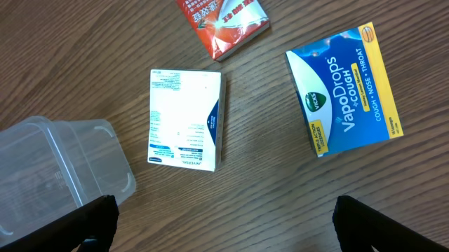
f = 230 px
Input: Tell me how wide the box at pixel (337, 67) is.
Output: 81 millimetres wide.
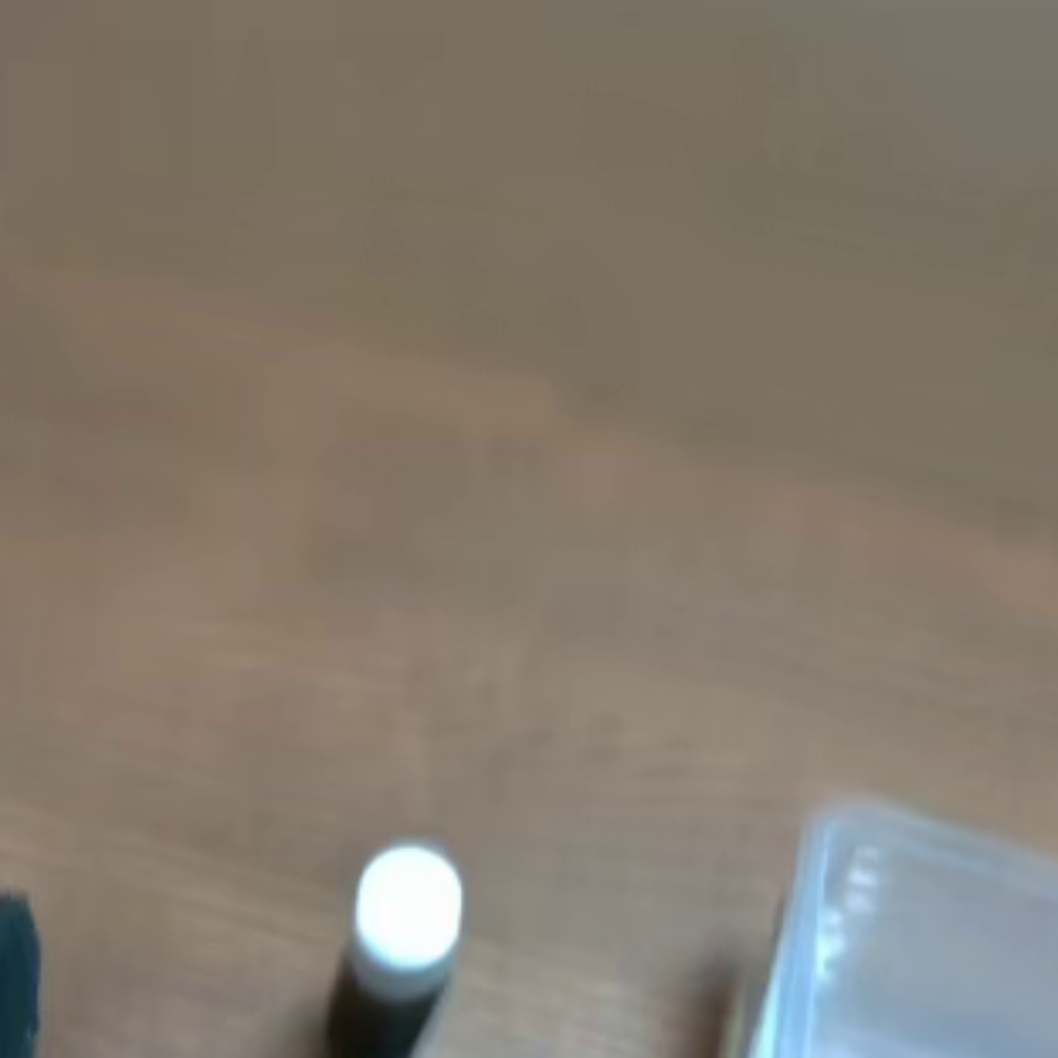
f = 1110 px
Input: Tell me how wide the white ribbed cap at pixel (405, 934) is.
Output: 29 millimetres wide.
